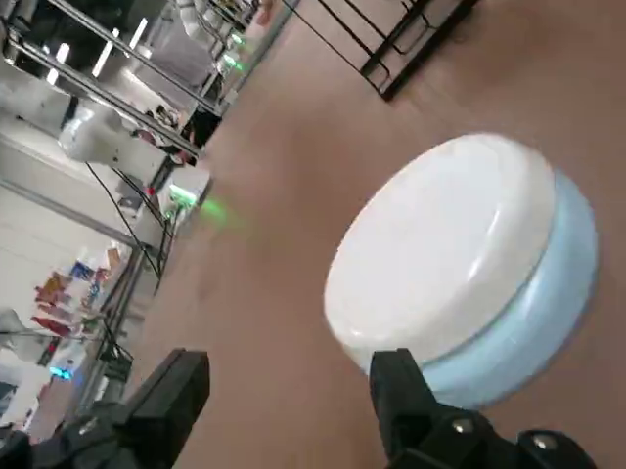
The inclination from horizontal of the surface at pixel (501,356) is 54°.
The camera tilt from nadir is 64°.
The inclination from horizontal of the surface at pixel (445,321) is 11°.
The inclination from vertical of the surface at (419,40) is 84°.
